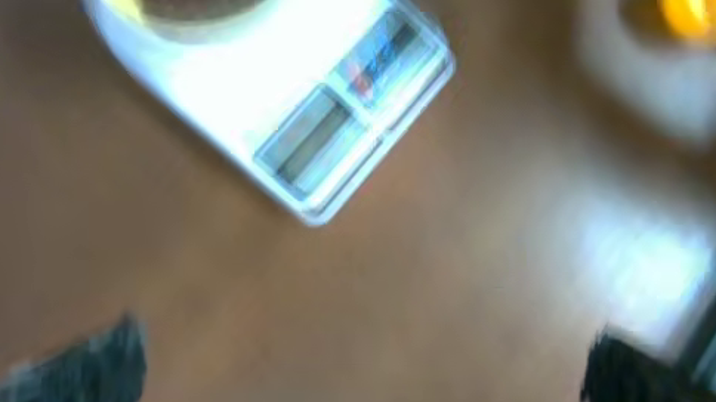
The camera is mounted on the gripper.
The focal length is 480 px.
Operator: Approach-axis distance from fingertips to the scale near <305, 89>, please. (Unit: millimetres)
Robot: 228 mm
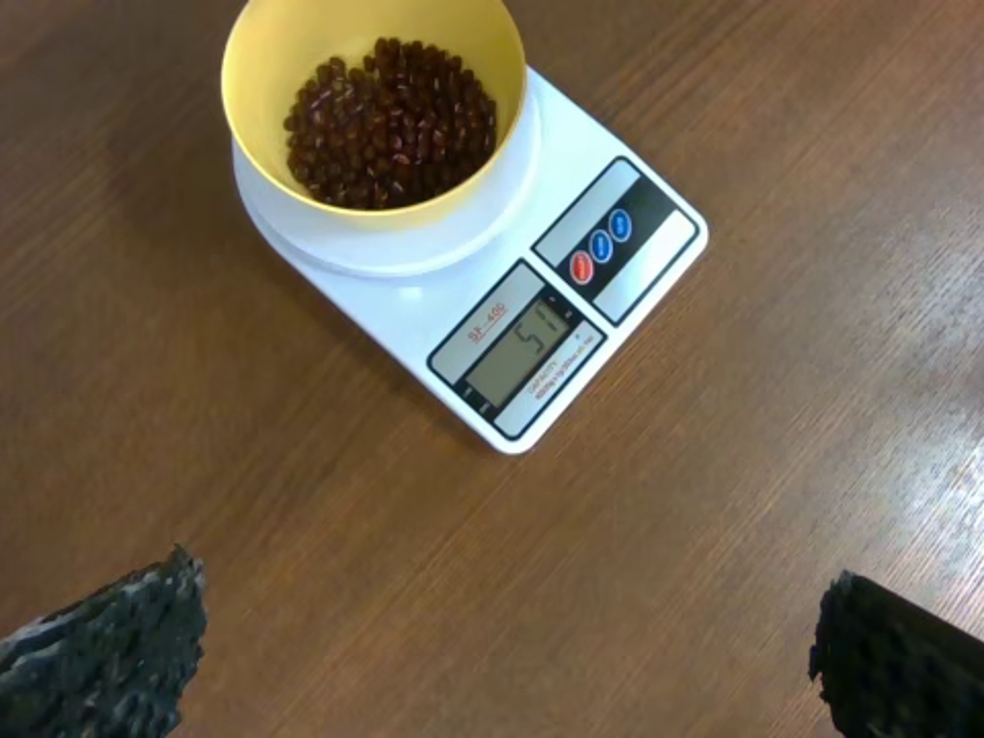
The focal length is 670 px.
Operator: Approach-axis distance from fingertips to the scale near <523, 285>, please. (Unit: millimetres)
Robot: 227 mm
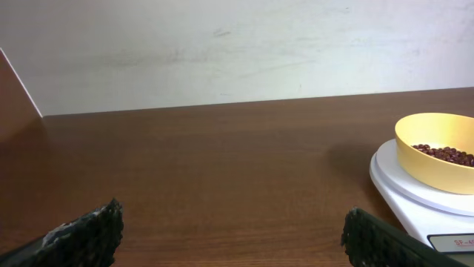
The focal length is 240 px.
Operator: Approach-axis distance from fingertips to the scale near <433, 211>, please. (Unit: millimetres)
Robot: 126 mm
